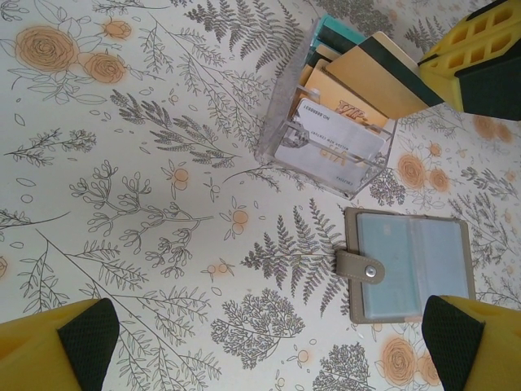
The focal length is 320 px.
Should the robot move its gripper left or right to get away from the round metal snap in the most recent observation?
left
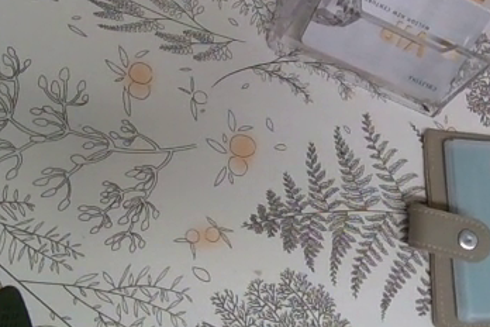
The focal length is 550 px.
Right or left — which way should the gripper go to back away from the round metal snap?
left
